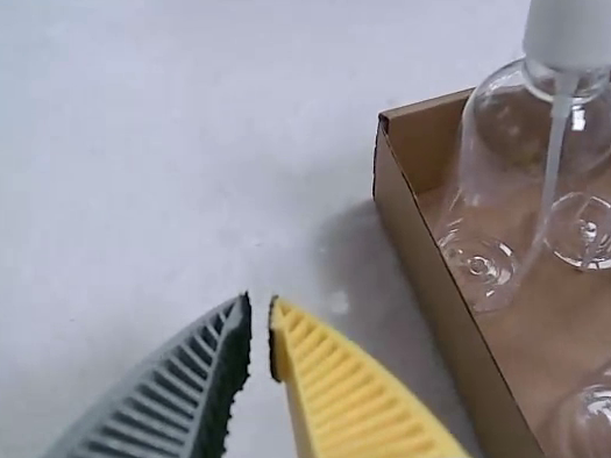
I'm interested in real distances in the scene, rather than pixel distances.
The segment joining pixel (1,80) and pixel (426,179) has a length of 25.1cm.
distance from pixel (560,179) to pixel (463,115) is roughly 3.2cm
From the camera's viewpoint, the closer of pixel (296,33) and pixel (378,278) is pixel (378,278).
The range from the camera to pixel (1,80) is 30.5cm.
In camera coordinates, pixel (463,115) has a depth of 15.6cm.
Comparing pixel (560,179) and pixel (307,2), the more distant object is pixel (307,2).
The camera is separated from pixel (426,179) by 23.4cm.
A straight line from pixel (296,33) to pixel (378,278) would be 17.4cm long.
